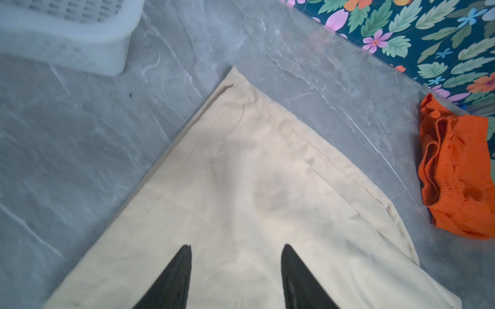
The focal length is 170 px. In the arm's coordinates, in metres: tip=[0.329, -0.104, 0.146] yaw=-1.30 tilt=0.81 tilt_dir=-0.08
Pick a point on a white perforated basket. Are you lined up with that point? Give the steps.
White perforated basket: at (71, 33)
Where the gripper would land if lowered vertically: (199, 231)
Gap right in the image ≈ -0.108 m
Gap up in the image ≈ 0.130 m
Image right, in the arm's axes = (cos(yaw), sin(yaw)) = (cos(-1.30), sin(-1.30)) = (0.267, -0.964)
Image up, in the arm's axes = (-sin(yaw), cos(yaw)) = (0.964, 0.267)
Move = gap right · image right + gap up · image up = -0.108 · (0.267, -0.964) + 0.130 · (0.964, 0.267) = (0.096, 0.139) m
Goal = tip + move = (0.329, -0.104) + (0.096, 0.139) = (0.425, 0.035) m
Distance to move = √(0.096² + 0.139²) = 0.169 m
Lined up (within 0.02 m)? 0.169 ≥ 0.02, so no
